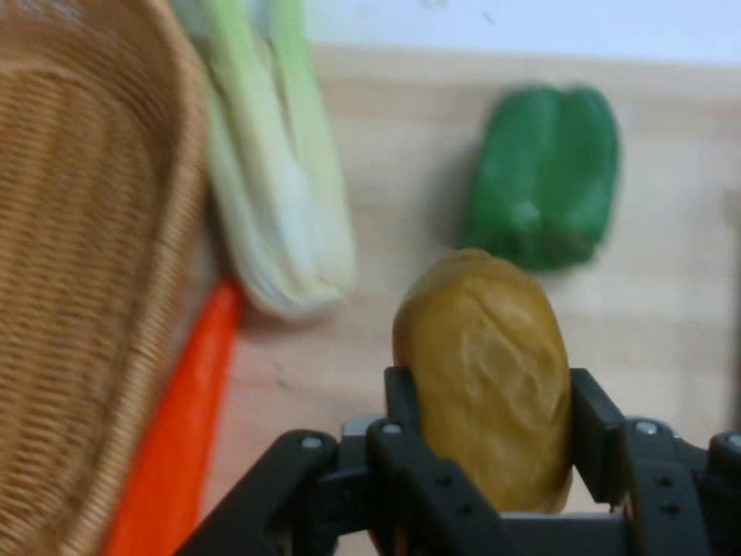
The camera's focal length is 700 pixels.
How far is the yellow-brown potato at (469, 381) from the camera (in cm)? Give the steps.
Actual size ≈ 3.7 cm
Endpoints: (413, 381), (570, 381)
Size in the image = 570 - 413 = 157 px
Depth = focal length * actual size / size in the image = 700 * 3.7 / 157 = 16.5 cm
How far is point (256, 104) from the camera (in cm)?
32.7
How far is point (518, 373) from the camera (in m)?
0.17
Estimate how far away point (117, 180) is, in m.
0.36
